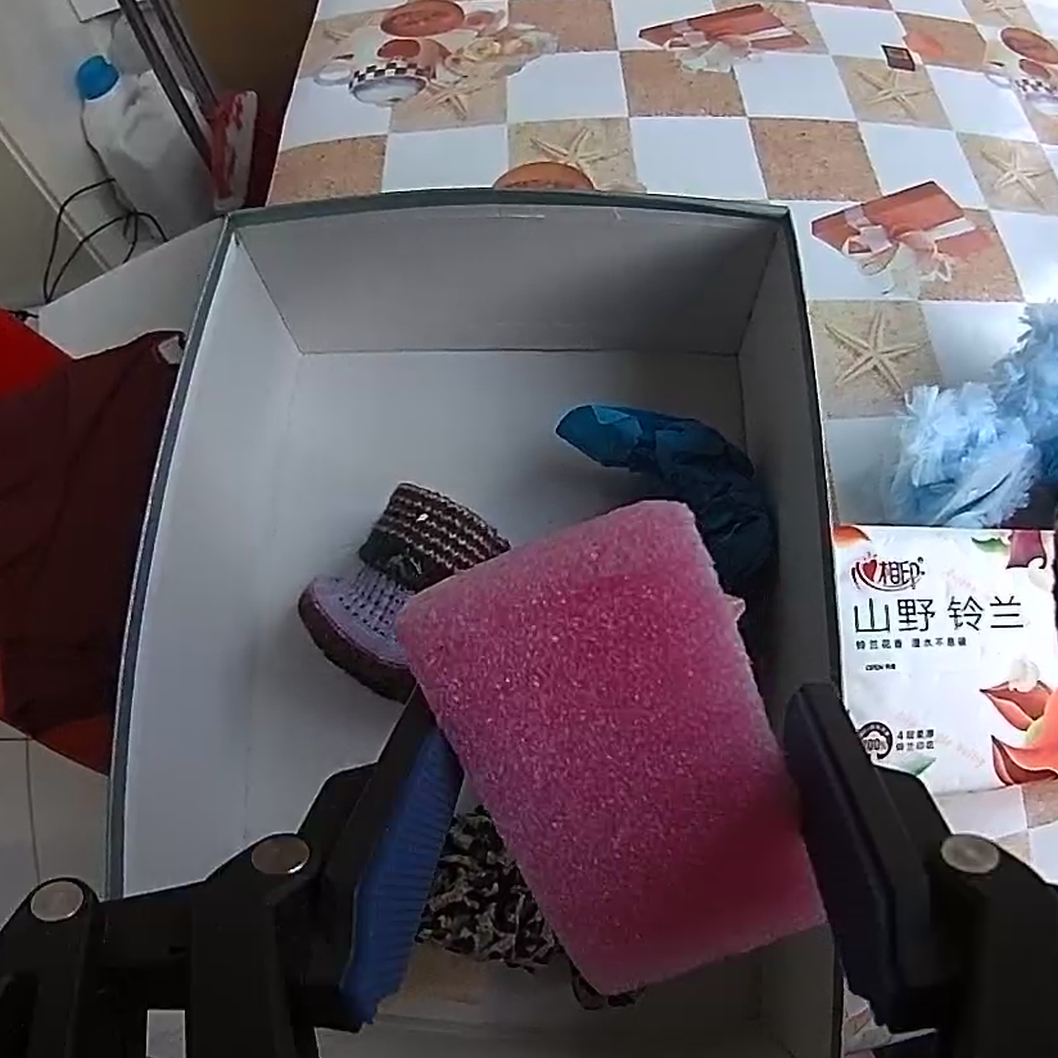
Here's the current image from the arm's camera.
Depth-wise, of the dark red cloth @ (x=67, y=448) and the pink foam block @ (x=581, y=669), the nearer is the pink foam block.
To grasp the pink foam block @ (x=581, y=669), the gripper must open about 0.041 meters.
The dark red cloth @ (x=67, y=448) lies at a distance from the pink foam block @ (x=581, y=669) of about 0.635 meters.
